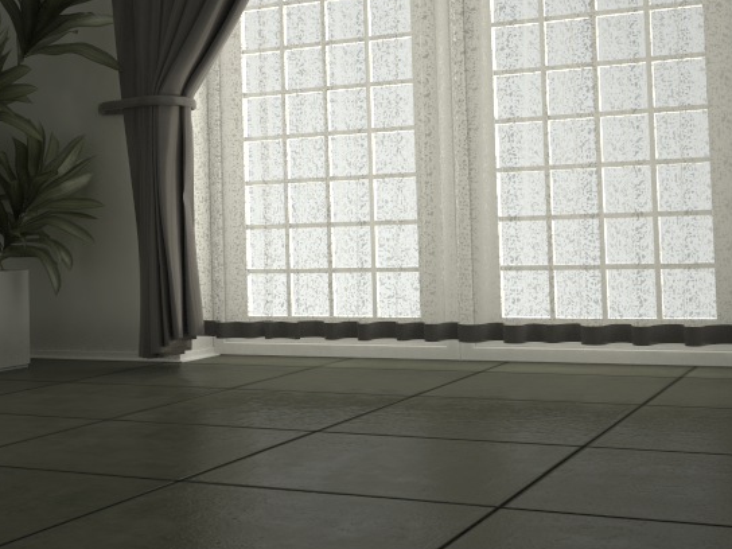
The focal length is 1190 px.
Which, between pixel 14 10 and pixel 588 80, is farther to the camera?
pixel 14 10

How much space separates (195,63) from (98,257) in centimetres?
94

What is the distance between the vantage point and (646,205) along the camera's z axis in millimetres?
3594

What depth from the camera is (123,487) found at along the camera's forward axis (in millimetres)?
2182

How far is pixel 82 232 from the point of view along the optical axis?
428cm

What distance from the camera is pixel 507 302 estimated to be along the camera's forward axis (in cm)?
376

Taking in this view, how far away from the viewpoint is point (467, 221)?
380 centimetres

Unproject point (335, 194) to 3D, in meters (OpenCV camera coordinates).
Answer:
(-0.10, -0.27, 4.00)

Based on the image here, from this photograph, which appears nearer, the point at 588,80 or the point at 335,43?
the point at 588,80

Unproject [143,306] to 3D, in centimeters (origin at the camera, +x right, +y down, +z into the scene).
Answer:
(-78, 11, 416)

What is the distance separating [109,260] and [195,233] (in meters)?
0.41

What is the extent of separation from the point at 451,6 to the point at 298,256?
0.98 meters

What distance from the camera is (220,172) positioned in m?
4.17

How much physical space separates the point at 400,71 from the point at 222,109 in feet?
2.24

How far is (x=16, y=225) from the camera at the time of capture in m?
4.21

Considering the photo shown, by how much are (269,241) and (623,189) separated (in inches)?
47.6

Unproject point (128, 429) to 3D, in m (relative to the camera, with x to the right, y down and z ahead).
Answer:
(-0.57, 0.37, 2.84)

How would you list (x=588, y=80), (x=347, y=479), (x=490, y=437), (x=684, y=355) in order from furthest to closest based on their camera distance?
(x=684, y=355) → (x=588, y=80) → (x=490, y=437) → (x=347, y=479)

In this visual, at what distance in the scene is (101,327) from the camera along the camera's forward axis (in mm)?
4517

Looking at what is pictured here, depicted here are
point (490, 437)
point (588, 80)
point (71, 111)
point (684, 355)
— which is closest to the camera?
point (490, 437)

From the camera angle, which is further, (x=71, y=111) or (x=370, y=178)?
(x=71, y=111)

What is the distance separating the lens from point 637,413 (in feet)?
9.66

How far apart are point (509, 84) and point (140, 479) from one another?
198 centimetres
